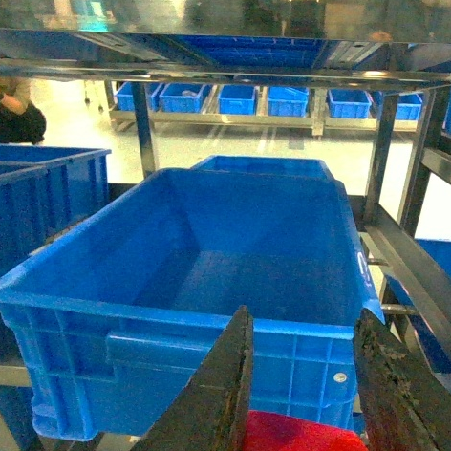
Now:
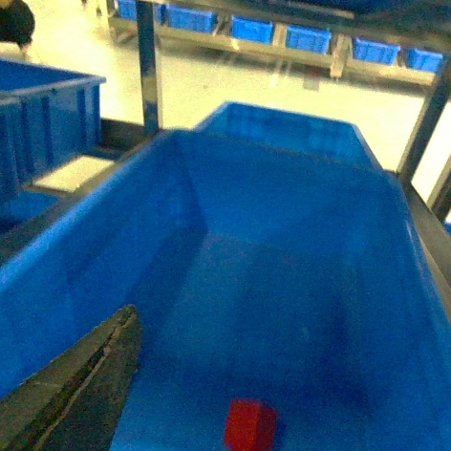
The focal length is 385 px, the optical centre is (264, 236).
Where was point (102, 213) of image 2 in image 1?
[114, 219]
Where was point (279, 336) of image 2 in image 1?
[261, 313]
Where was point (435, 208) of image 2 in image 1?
[403, 223]
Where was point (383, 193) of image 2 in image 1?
[333, 195]
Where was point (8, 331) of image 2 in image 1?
[55, 282]
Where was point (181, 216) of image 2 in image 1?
[177, 239]
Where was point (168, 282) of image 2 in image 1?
[169, 285]
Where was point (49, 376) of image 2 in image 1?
on the gripper
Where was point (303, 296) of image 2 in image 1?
[281, 286]
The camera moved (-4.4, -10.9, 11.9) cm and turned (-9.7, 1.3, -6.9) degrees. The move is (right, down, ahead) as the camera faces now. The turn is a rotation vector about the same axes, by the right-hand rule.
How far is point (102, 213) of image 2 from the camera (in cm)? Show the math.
Match in image 1: (114, 219)
Lens distortion: small
With the camera's turn undone = (114, 219) rotated by (9.7, -1.3, 6.9) degrees = (107, 133)
Disparity in y = 133 - 213 = -80 px
Pixels from centre = 133 - 236 = -103 px
Depth = (focal length · move down - pixels from centre · move ahead) / disparity = (385 · (-10.9) - (-103) · 11.9) / (-80) = (-4196.5 - (-1225.7)) / (-80) = -2970.8 / (-80) = 37.1 cm
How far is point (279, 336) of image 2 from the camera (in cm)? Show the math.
Match in image 1: (261, 313)
Lens distortion: small
With the camera's turn undone = (261, 313) rotated by (9.7, -1.3, 6.9) degrees = (247, 246)
Disparity in y = 246 - 336 = -90 px
Pixels from centre = 246 - 236 = 10 px
Depth = (focal length · move down - pixels from centre · move ahead) / disparity = (385 · (-10.9) - 10 · 11.9) / (-90) = (-4196.5 - 119) / (-90) = -4315.5 / (-90) = 48.0 cm
